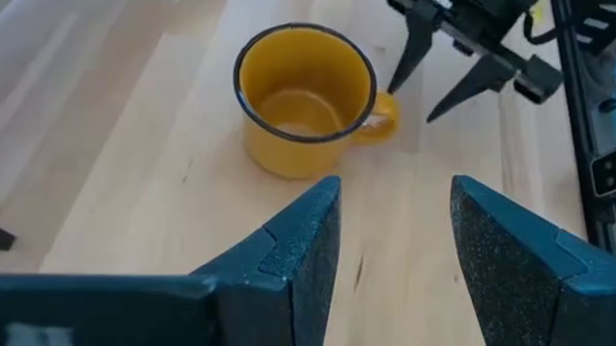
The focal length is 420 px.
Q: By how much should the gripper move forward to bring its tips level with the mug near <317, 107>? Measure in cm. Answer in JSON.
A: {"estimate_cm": 30.1}
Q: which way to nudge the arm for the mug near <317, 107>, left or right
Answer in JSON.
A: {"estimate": "left"}
